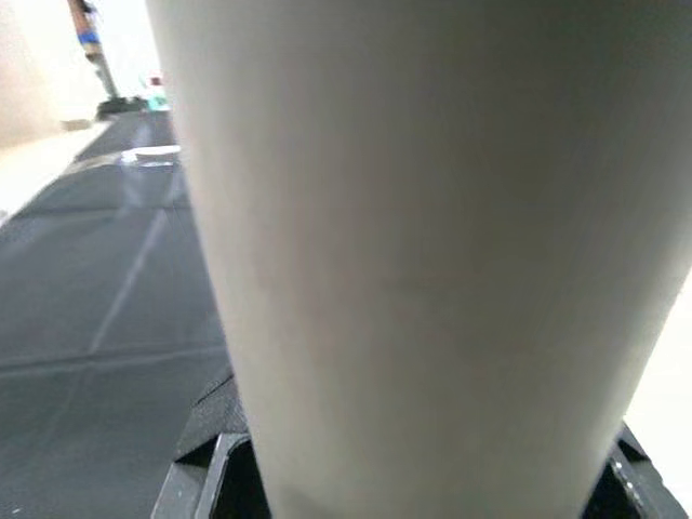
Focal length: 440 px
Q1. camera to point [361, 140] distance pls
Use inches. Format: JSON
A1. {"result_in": 1.5}

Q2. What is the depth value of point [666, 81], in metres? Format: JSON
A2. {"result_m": 0.036}

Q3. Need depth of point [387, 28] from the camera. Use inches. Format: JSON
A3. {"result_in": 1.3}

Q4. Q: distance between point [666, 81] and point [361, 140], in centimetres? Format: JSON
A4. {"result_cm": 2.6}

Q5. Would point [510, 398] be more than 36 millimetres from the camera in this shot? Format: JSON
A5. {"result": true}

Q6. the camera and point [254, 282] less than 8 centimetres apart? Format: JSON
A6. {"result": true}

